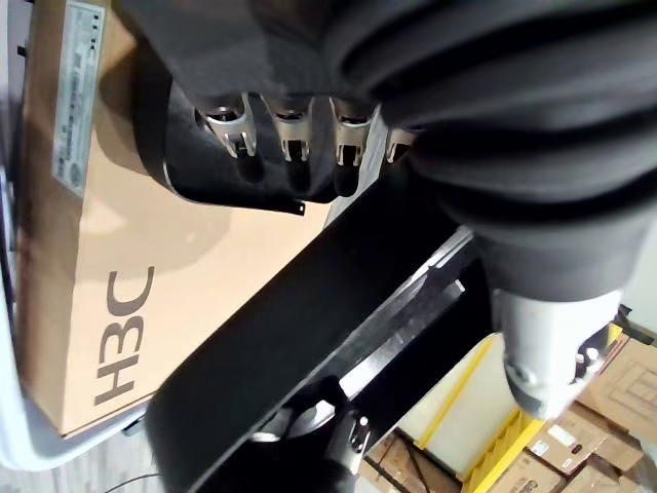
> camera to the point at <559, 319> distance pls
0.071m
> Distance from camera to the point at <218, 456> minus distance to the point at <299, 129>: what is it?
-0.028m
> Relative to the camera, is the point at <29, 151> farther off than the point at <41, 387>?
No
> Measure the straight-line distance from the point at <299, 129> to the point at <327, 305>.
0.076m
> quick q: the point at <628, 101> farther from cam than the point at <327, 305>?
No
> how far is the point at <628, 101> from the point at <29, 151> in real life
0.328m
